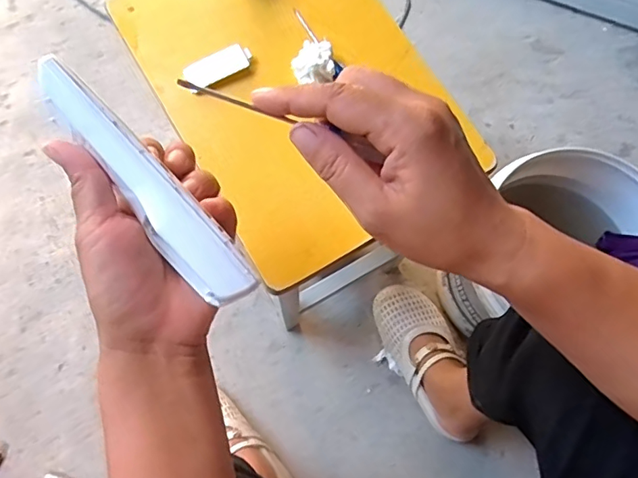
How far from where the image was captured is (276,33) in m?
0.477

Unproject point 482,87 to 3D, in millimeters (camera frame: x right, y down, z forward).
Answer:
(308, -286, 960)

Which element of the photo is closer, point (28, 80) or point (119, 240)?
point (119, 240)

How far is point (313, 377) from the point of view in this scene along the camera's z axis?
0.812 meters

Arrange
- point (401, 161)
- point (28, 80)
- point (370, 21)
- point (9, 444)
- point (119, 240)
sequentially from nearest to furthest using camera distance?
point (401, 161) < point (119, 240) < point (370, 21) < point (9, 444) < point (28, 80)

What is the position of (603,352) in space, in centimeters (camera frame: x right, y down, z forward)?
(16.1, 6.4, 28.7)

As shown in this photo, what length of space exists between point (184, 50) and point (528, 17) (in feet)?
2.597

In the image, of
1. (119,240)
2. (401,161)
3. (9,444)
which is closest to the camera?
(401,161)

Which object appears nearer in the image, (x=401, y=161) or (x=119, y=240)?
(x=401, y=161)

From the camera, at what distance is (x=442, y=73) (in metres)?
0.988

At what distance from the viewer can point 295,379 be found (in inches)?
31.89

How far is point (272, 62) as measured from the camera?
467 mm

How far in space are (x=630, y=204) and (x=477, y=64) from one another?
1.386 ft

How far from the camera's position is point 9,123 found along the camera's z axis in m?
0.924

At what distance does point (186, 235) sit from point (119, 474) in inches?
5.06

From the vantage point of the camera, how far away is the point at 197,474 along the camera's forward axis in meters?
0.269

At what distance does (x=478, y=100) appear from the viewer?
943mm

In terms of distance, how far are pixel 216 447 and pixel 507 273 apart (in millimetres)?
185

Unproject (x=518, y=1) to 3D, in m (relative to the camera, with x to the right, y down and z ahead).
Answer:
(0.392, -0.468, 1.001)

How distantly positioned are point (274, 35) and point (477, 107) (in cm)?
57.1

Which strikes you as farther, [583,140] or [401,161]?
[583,140]

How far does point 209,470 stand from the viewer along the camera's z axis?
274 millimetres

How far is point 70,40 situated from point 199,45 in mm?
617
